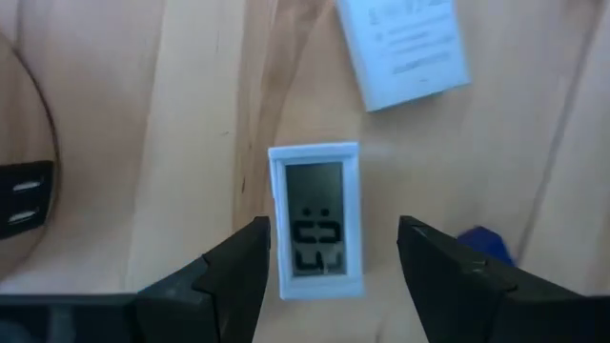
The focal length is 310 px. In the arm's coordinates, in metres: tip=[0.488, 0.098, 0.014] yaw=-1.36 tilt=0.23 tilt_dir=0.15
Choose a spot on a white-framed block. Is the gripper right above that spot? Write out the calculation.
White-framed block: at (315, 172)
Where the gripper would land: (333, 219)
Offset right in the image ~ -0.007 m
Offset up in the image ~ 0.019 m
Image right, in the arm's axes = (cos(yaw), sin(yaw)) = (cos(-1.36), sin(-1.36)) = (0.209, -0.978)
Image up, in the arm's axes = (-sin(yaw), cos(yaw)) = (0.978, 0.209)
Move = offset right * image right + offset up * image up = -0.007 * (0.209, -0.978) + 0.019 * (0.978, 0.209) = (0.017, 0.011) m
Goal = tip + move = (0.488, 0.098) + (0.017, 0.011) = (0.505, 0.109) m
Distance to move = sqrt(0.017**2 + 0.011**2) = 0.02025 m
Lined up (within 0.02 m)? 0.02025 >= 0.02, so no
